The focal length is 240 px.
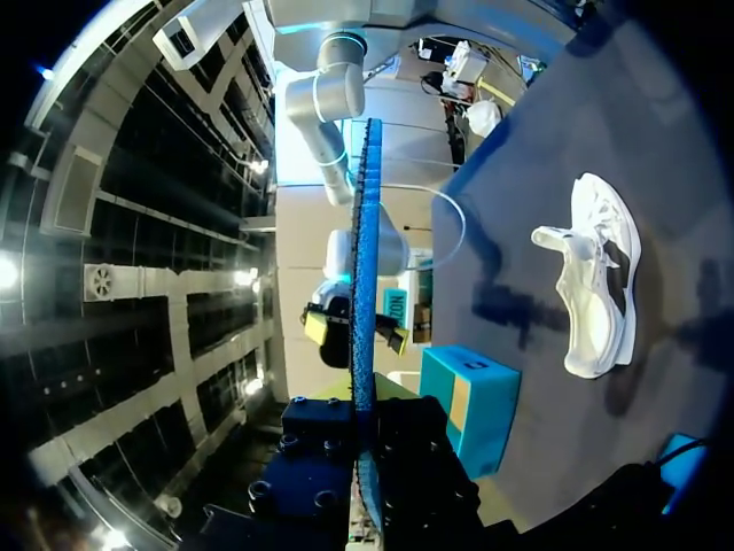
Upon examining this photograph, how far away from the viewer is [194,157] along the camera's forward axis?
12.167 feet

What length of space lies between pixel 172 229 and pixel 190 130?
6.981ft

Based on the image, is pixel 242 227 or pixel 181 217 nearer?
pixel 181 217

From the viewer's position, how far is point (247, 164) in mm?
5562

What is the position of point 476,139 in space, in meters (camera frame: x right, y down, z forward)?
(1.089, -1.385, 1.896)

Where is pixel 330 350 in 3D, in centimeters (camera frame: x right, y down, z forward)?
(-5.1, 10.5, 35.4)

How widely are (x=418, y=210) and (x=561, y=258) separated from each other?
6.626 feet

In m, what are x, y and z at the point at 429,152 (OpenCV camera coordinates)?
(0.687, -1.376, 2.263)

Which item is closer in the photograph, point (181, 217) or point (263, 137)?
point (181, 217)

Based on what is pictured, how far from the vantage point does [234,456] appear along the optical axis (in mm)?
4686

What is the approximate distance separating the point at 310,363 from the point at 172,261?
354.7 centimetres

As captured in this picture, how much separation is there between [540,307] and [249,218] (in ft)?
22.737

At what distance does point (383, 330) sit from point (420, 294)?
1.836 metres

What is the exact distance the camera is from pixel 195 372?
406.1 centimetres

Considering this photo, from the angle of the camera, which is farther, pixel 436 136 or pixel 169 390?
pixel 169 390

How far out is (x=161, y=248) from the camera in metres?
3.288

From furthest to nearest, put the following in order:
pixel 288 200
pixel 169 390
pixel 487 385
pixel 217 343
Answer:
pixel 217 343, pixel 169 390, pixel 288 200, pixel 487 385

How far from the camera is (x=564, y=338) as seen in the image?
12.69 inches

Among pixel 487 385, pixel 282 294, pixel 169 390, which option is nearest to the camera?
pixel 487 385

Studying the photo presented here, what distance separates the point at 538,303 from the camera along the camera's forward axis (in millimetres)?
411

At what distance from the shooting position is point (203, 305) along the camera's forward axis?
14.966 feet

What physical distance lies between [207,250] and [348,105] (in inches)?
217.72

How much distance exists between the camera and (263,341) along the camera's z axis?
21.850 ft
